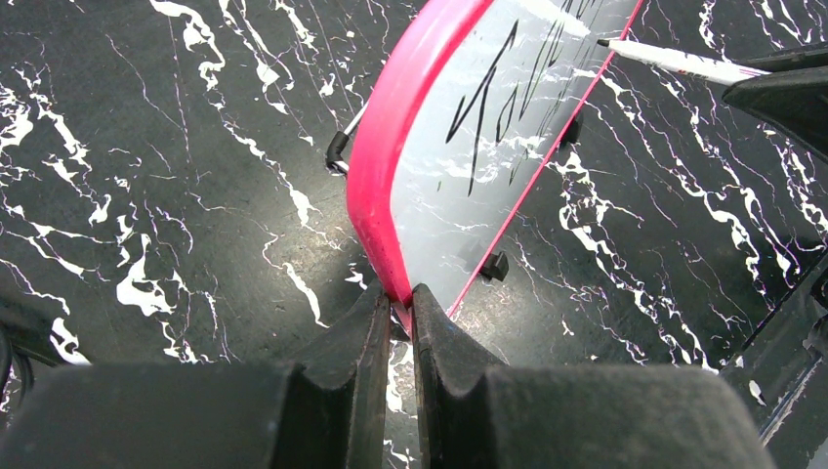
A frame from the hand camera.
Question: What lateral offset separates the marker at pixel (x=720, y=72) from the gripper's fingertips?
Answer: Compared with the fingertips, the marker at pixel (x=720, y=72) sits off to the side by 7 in to the right.

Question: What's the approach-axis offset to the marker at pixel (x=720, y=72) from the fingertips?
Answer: Moving straight along its axis, the tool tip reaches the level of the marker at pixel (x=720, y=72) after 5 in.

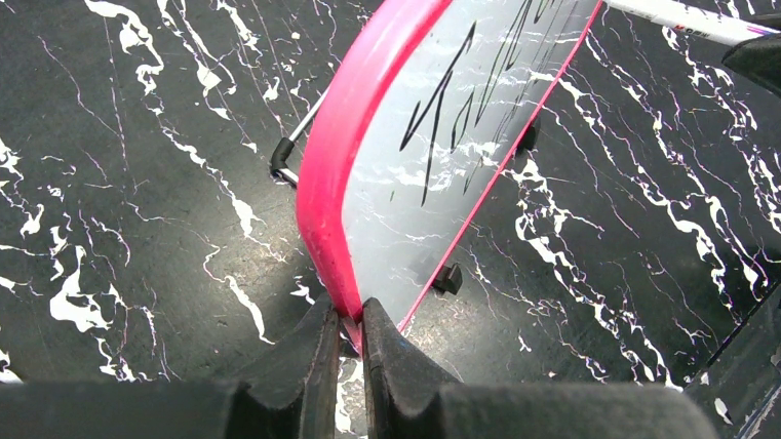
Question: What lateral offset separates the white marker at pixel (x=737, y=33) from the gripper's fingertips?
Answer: Compared with the fingertips, the white marker at pixel (x=737, y=33) sits off to the side by 7 in to the right.

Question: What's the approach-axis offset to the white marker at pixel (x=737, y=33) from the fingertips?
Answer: Moving straight along its axis, the tool tip reaches the level of the white marker at pixel (x=737, y=33) after 5 in.

